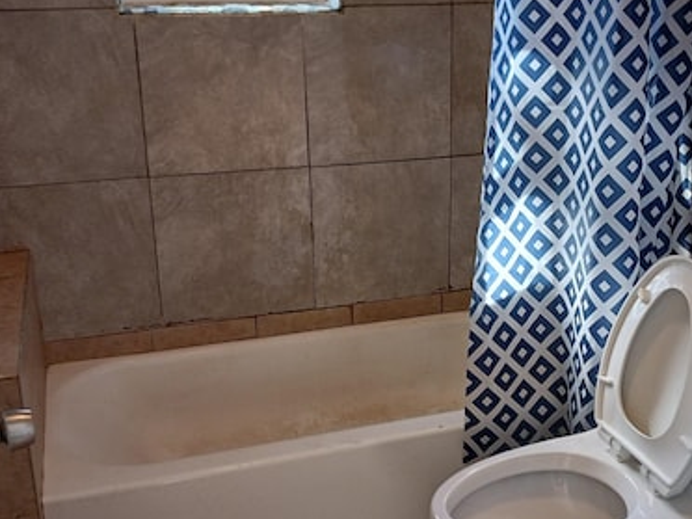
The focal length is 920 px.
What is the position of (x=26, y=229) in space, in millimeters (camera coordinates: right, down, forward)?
(-827, -78, 2488)

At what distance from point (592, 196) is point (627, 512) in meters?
0.71

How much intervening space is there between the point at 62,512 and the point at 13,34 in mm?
1150

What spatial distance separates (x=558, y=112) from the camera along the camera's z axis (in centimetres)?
209

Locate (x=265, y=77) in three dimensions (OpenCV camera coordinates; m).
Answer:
(-0.22, -0.49, 2.51)

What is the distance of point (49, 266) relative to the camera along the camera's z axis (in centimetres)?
253

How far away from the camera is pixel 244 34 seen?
8.08 feet

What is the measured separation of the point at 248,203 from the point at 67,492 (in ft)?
3.00

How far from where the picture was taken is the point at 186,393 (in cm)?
268

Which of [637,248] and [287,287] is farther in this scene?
[287,287]

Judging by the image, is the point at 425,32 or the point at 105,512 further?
the point at 425,32

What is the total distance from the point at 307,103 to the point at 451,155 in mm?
466

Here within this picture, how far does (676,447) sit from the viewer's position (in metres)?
1.75

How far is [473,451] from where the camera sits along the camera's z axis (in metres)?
2.31

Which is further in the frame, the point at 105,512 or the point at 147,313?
the point at 147,313

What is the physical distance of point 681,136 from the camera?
83.9 inches

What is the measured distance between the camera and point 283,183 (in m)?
2.62

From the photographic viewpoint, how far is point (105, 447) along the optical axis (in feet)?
8.29

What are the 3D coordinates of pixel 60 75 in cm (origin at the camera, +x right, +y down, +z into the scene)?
(-71, -46, 239)

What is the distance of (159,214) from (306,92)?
20.5 inches

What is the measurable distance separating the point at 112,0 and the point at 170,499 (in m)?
1.23
